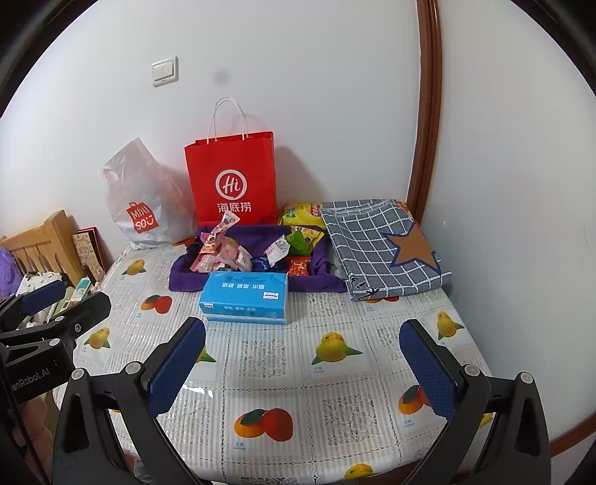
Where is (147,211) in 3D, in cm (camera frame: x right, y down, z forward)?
(-42.3, -11.6, 51.4)

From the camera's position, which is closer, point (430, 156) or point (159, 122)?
point (159, 122)

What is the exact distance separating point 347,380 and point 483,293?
42.3 cm

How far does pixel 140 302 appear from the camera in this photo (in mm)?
421

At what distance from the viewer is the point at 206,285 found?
39.9 cm

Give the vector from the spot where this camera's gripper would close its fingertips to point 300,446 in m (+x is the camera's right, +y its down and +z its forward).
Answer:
(-0.004, 0.224, 0.102)

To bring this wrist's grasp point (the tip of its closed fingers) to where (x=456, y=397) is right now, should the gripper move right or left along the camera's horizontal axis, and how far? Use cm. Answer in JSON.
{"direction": "right", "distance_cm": 5.2}

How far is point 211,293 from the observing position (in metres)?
0.385

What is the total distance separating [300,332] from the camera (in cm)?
39.3

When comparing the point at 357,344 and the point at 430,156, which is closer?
the point at 357,344

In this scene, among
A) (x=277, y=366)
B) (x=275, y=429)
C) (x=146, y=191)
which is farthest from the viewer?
(x=146, y=191)

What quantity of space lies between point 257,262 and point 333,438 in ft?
1.279

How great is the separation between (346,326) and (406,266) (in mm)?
221

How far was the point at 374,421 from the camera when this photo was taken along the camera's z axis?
0.256m

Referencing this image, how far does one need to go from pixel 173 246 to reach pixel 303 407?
548mm

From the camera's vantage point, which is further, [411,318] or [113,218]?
[113,218]

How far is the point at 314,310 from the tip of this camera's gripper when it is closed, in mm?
312

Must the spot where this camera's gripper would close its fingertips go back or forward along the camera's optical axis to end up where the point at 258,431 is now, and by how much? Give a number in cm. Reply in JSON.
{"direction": "forward", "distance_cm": 11.7}

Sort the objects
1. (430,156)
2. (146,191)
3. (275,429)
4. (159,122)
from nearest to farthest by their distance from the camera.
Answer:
1. (275,429)
2. (146,191)
3. (159,122)
4. (430,156)

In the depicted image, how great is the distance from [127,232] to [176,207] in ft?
0.620

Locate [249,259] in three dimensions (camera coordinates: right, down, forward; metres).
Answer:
(-0.122, 0.012, 0.511)

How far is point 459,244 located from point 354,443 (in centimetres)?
56.5

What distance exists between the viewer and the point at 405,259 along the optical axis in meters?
0.520

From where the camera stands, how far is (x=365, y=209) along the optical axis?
0.650 meters

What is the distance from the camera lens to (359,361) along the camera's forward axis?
1.119 ft

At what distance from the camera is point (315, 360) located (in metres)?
0.344

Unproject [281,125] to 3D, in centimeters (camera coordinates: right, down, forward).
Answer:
(-6.1, -36.7, 58.2)
